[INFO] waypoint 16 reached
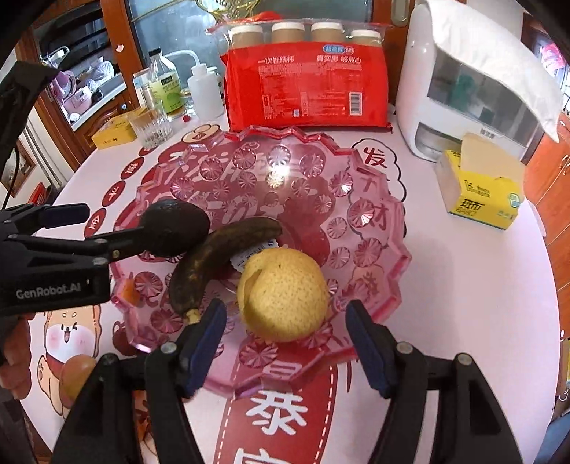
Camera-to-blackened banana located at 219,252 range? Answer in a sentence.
The distance between the lens and the blackened banana located at 219,252 is 20.5 cm.

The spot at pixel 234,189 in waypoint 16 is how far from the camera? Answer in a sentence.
The camera sees the spot at pixel 234,189 in waypoint 16 at a depth of 27.8 cm.

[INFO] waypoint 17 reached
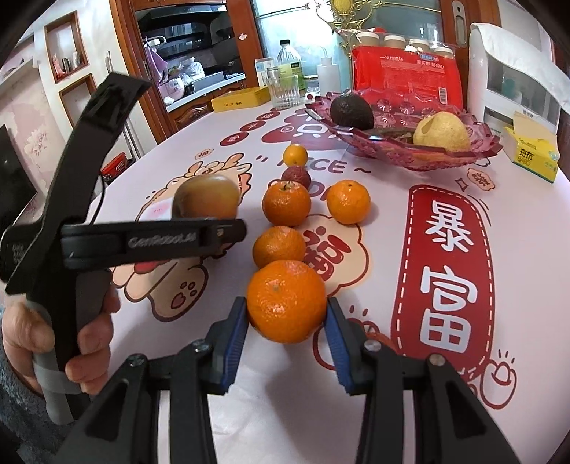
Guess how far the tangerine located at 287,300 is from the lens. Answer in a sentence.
The camera is separated from the tangerine located at 287,300 by 9.8 cm.

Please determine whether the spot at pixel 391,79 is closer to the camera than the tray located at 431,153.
No.

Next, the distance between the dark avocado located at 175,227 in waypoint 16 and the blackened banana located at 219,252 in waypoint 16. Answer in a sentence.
The dark avocado located at 175,227 in waypoint 16 and the blackened banana located at 219,252 in waypoint 16 are 4.9 cm apart.

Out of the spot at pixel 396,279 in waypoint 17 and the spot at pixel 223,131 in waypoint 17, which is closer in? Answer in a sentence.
Of the spot at pixel 396,279 in waypoint 17 and the spot at pixel 223,131 in waypoint 17, nearest the camera position is the spot at pixel 396,279 in waypoint 17.

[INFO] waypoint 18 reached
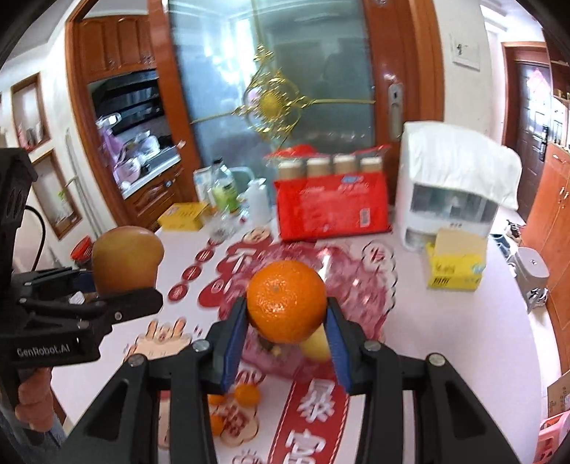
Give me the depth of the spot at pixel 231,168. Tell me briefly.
The depth of the spot at pixel 231,168 is 75.5 cm.

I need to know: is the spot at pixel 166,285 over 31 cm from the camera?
Yes.

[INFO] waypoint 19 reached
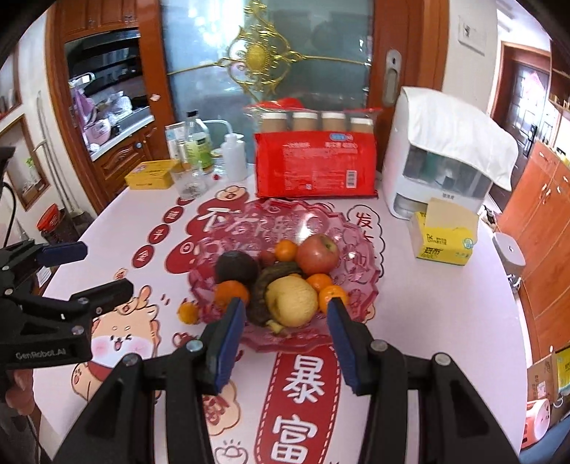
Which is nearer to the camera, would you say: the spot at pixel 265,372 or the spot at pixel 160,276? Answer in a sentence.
From the camera's viewpoint, the closer of the spot at pixel 265,372 and the spot at pixel 160,276 is the spot at pixel 265,372.

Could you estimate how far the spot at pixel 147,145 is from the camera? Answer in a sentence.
The estimated depth of the spot at pixel 147,145 from the camera is 141.4 cm.

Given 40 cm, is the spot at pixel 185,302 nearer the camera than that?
Yes.

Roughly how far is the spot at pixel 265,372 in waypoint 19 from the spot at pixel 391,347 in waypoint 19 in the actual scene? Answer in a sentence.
The real-world distance between the spot at pixel 265,372 in waypoint 19 and the spot at pixel 391,347 in waypoint 19 is approximately 24.7 cm.

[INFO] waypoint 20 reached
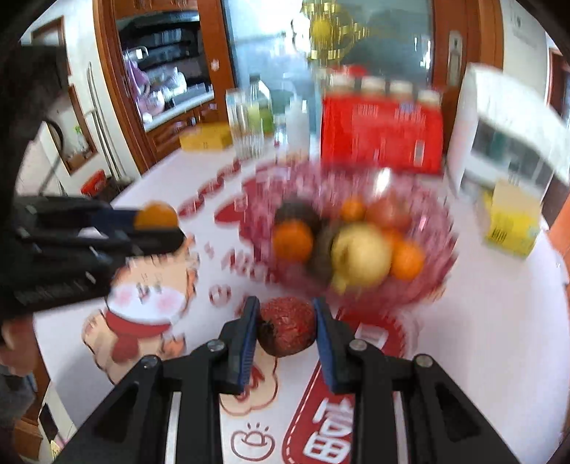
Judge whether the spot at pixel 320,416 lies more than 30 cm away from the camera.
No.

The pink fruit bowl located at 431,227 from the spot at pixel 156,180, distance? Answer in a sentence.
Measured point to point, the pink fruit bowl located at 431,227 and the spot at pixel 156,180 are 63.4 cm apart.

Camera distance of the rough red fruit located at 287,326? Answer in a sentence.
The rough red fruit located at 287,326 appears at a camera distance of 10.0 cm.

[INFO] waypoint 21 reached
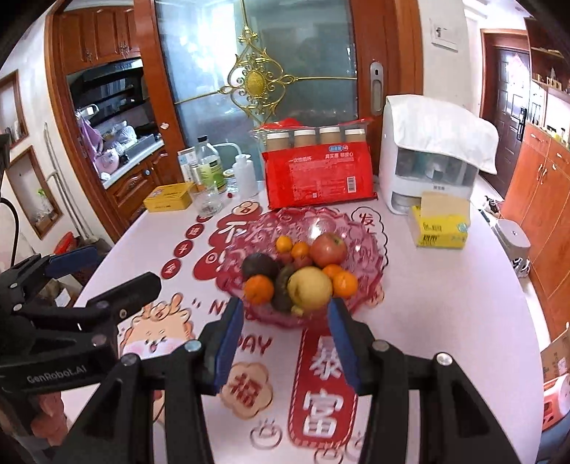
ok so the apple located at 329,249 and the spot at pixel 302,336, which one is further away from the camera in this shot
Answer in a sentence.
Between the apple located at 329,249 and the spot at pixel 302,336, the greater distance from the camera belongs to the apple located at 329,249.

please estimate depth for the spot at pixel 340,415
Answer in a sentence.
In this image, the depth of the spot at pixel 340,415 is roughly 22.3 cm.

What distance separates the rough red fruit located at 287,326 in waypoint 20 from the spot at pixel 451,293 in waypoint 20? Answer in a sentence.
The actual distance between the rough red fruit located at 287,326 in waypoint 20 and the spot at pixel 451,293 in waypoint 20 is close to 27.2 cm.

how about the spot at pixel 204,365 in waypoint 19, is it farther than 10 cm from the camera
No.

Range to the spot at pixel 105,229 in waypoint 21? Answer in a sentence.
Measured from the camera, the spot at pixel 105,229 in waypoint 21 is 113.4 cm away.

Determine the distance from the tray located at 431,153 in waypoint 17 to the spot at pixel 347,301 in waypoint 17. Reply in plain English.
Straight-line distance, the tray located at 431,153 in waypoint 17 to the spot at pixel 347,301 in waypoint 17: 14.4 cm.

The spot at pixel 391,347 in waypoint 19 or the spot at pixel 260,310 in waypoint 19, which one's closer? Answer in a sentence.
Out of the spot at pixel 260,310 in waypoint 19 and the spot at pixel 391,347 in waypoint 19, closest to the camera is the spot at pixel 391,347 in waypoint 19.

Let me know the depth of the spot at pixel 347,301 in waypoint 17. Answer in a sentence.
Looking through the camera, the spot at pixel 347,301 in waypoint 17 is about 15.0 cm away.

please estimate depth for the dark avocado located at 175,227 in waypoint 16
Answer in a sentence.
In camera coordinates, the dark avocado located at 175,227 in waypoint 16 has a depth of 17.9 cm.

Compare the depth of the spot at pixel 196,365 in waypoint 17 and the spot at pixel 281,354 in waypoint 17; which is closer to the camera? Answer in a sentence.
The spot at pixel 196,365 in waypoint 17 and the spot at pixel 281,354 in waypoint 17 differ in depth, and the closer of them is the spot at pixel 196,365 in waypoint 17.

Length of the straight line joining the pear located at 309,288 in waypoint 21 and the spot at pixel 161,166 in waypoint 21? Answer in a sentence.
In the real scene, the pear located at 309,288 in waypoint 21 and the spot at pixel 161,166 in waypoint 21 are separated by 180.5 cm, point to point.

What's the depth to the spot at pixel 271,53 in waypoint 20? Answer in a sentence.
In camera coordinates, the spot at pixel 271,53 in waypoint 20 has a depth of 51.5 cm.

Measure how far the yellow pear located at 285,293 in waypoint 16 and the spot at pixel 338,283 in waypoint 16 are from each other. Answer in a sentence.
Taking depth into account, the yellow pear located at 285,293 in waypoint 16 and the spot at pixel 338,283 in waypoint 16 are 7.4 cm apart.

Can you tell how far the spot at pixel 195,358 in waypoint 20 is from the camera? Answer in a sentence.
The distance from the camera to the spot at pixel 195,358 in waypoint 20 is 6.8 cm.

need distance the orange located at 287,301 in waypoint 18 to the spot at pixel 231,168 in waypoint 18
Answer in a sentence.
The distance from the orange located at 287,301 in waypoint 18 to the spot at pixel 231,168 in waypoint 18 is 73.1 cm.

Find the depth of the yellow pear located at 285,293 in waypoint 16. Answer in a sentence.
Along the camera's viewing axis, the yellow pear located at 285,293 in waypoint 16 is 12.6 cm out.

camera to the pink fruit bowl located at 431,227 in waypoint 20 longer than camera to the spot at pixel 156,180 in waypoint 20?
No.

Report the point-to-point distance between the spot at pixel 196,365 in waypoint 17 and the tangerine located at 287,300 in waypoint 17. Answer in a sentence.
From the spot at pixel 196,365 in waypoint 17 to the tangerine located at 287,300 in waypoint 17 it is 5.0 cm.

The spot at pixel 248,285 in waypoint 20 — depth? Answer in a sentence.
The spot at pixel 248,285 in waypoint 20 appears at a camera distance of 28.5 cm.

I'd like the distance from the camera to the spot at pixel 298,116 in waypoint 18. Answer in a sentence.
The spot at pixel 298,116 in waypoint 18 appears at a camera distance of 58.0 cm.

